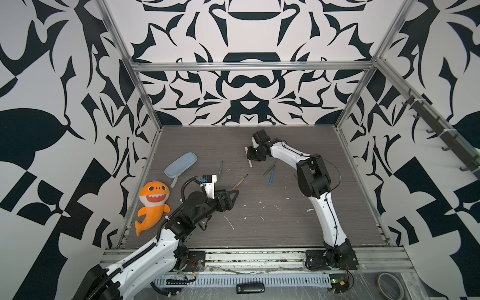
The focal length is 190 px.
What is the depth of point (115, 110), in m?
0.867
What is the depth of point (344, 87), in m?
1.077
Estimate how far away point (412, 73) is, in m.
0.754
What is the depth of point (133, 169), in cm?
97.8
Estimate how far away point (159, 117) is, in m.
1.243
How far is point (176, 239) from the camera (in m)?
0.564
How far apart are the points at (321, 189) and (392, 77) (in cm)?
60.9
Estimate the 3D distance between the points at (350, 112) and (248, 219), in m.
0.897
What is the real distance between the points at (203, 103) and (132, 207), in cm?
68.0
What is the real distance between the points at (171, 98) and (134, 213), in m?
0.650
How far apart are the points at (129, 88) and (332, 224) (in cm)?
115.0
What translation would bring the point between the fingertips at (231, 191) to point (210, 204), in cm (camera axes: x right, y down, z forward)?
-7.0, 2.6, -10.2
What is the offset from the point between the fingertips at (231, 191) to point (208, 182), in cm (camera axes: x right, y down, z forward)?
-8.1, -5.4, -8.6
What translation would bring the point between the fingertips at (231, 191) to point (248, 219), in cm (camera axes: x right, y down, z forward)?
7.6, 14.6, 7.0
